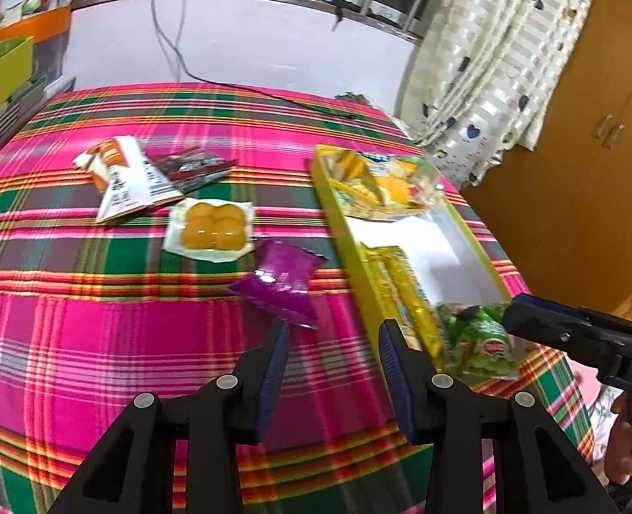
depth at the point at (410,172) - 11.3in
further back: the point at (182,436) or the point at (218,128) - the point at (218,128)
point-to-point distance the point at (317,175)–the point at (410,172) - 4.0in
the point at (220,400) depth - 2.8in
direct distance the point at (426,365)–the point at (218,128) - 15.0in
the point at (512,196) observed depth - 33.5in
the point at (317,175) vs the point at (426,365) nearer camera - the point at (426,365)
